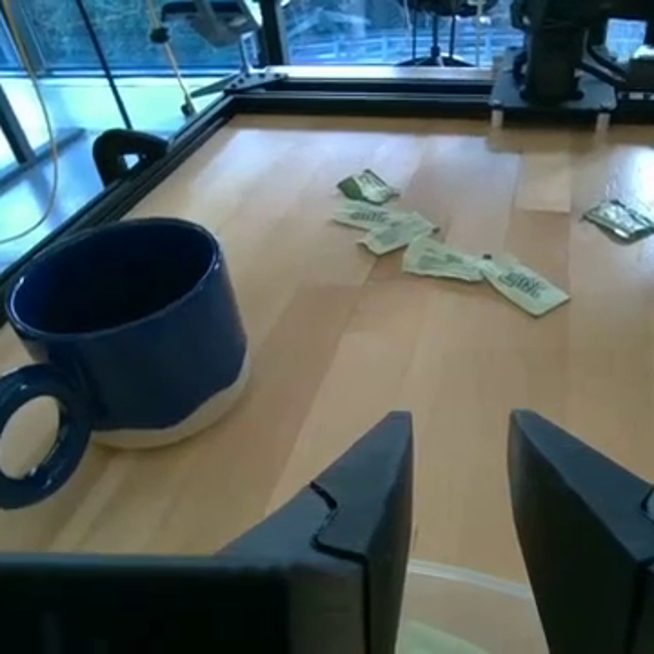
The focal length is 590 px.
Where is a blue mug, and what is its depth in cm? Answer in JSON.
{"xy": [120, 302], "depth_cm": 35.3}
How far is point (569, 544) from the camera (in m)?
0.07
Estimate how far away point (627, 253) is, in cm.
43.9
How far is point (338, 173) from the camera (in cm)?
57.0
